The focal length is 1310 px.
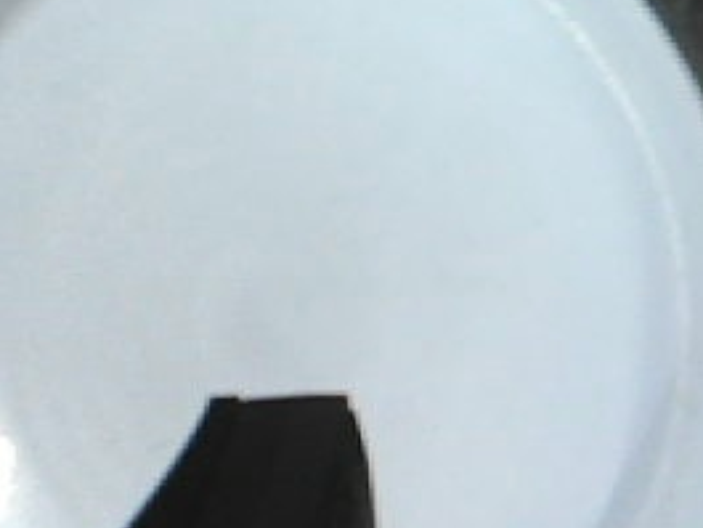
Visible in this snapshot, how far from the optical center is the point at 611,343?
0.227m

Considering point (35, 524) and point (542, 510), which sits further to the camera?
point (35, 524)

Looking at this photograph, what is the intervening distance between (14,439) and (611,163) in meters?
0.130

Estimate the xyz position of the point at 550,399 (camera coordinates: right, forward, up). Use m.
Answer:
(0.035, 0.232, -0.024)

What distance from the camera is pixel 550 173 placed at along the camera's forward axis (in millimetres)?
229

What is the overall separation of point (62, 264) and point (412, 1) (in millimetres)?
87

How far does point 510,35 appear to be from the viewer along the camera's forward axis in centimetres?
23.1

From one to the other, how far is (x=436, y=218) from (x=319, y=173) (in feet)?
0.079

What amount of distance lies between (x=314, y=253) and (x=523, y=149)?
0.145 feet

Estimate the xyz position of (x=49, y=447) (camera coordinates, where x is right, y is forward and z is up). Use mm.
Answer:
(-57, 273, -35)

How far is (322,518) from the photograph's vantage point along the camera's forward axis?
0.324 ft

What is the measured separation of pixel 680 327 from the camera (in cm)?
22.3

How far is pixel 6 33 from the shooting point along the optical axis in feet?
0.889

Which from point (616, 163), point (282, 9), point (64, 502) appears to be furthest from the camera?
point (64, 502)

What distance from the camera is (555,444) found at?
23.2cm

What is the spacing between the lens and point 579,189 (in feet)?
0.745

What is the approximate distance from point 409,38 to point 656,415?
80 mm

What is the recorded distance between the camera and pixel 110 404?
0.267 m

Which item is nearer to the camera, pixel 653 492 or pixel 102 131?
pixel 653 492

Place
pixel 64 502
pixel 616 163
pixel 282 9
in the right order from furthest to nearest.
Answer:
pixel 64 502 > pixel 282 9 > pixel 616 163

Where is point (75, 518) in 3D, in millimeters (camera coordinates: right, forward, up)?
(-51, 271, -48)

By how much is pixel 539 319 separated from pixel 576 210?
2.0 centimetres

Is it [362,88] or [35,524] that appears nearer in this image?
[362,88]
